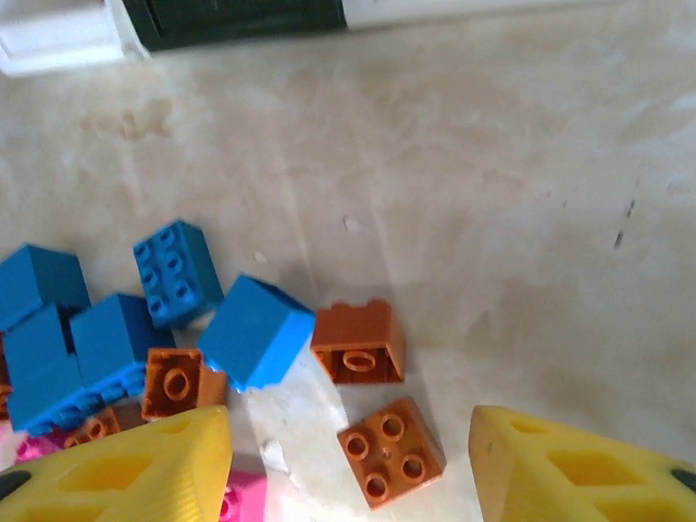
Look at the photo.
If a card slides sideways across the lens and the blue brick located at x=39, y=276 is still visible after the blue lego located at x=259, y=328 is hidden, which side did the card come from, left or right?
Right.

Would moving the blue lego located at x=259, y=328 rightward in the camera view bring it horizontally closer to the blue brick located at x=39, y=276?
No.

